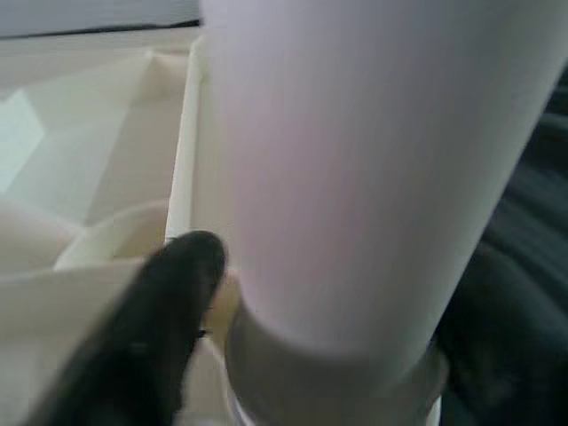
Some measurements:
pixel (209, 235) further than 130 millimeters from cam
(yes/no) no
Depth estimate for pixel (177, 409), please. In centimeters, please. 6.2
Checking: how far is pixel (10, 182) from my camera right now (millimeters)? 201
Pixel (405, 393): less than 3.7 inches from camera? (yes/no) yes
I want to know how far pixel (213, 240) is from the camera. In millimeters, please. 88
